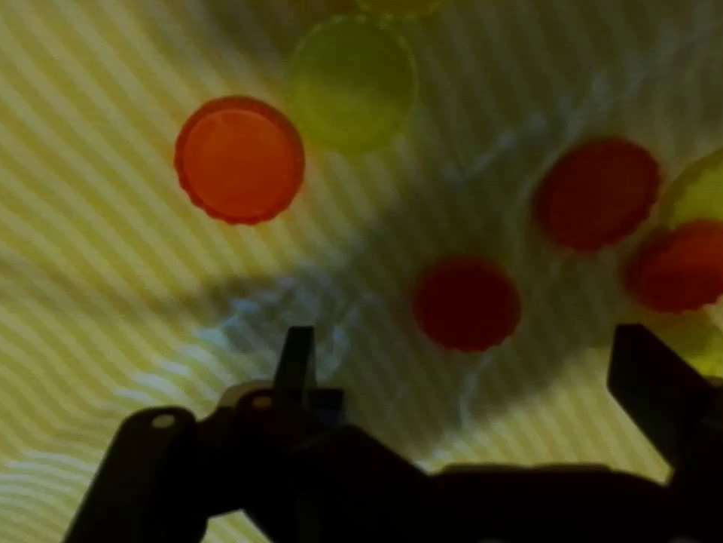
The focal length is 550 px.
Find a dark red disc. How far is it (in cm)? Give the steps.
Pixel: (468, 304)
Opposite edges: (413, 304), (520, 304)
Size in the image = 520 − 413 = 107 px
True size ≈ 3.2 cm
Depth = focal length × true size ÷ size in the image = 550 × 3.2 ÷ 107 = 16.4 cm
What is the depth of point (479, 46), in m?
0.130
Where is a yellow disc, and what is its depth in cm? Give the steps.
Pixel: (352, 85)
Opposite edges: (289, 82), (414, 88)
Size in the image = √((414 − 289)² + (88 − 82)²) = 125 px
True size ≈ 3.0 cm
Depth = focal length × true size ÷ size in the image = 550 × 3.0 ÷ 125 = 13.2 cm
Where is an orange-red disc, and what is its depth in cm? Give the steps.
Pixel: (239, 160)
Opposite edges: (187, 120), (291, 199)
Size in the image = √((291 − 187)² + (199 − 120)²) = 131 px
True size ≈ 3.2 cm
Depth = focal length × true size ÷ size in the image = 550 × 3.2 ÷ 131 = 13.4 cm
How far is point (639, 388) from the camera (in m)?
0.143
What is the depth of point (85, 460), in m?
0.191
